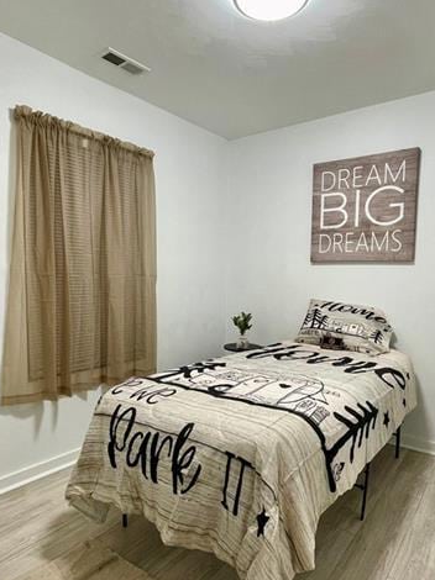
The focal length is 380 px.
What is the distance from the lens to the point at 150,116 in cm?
314

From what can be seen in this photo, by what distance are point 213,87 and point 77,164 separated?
3.63ft

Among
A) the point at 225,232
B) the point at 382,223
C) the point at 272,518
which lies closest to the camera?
the point at 272,518

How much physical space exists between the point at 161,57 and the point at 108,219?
1.06m

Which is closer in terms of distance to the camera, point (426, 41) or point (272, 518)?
point (272, 518)

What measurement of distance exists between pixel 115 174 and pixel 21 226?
78cm

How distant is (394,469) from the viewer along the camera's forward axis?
8.05ft

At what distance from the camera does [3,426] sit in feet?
7.40

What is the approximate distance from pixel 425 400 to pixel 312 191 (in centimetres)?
191

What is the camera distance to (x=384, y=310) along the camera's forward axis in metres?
2.95

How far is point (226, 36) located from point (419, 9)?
0.98 metres

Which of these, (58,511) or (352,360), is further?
(352,360)

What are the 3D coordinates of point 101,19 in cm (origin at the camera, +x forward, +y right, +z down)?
(213, -60, -141)

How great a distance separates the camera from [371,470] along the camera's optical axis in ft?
8.03

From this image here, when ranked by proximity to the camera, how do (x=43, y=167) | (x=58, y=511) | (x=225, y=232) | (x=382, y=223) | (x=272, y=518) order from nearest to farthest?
(x=272, y=518)
(x=58, y=511)
(x=43, y=167)
(x=382, y=223)
(x=225, y=232)

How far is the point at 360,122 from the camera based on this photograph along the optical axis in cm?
310

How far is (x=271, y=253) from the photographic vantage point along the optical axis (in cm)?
361

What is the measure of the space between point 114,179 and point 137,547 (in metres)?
2.27

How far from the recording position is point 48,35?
2286mm

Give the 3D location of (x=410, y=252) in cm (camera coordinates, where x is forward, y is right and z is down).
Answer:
(282, 144, -27)

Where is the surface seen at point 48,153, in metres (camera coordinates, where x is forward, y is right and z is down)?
(2.44, -1.03, -0.82)

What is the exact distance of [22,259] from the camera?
7.59ft

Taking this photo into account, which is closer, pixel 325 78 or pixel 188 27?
pixel 188 27
